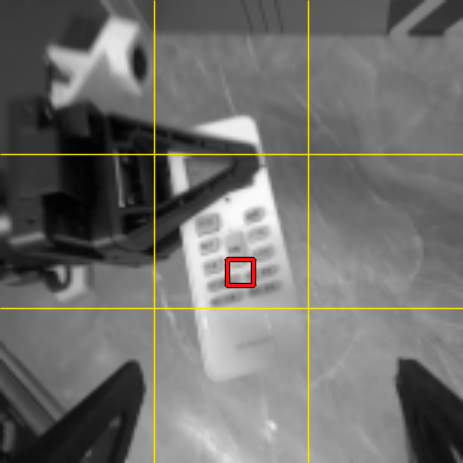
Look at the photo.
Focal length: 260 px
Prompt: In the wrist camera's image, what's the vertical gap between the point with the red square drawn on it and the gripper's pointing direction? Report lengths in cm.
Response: 0.2 centimeters up

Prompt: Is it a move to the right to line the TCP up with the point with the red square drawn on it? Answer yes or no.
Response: no

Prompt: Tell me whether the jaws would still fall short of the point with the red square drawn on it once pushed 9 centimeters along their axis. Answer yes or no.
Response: no

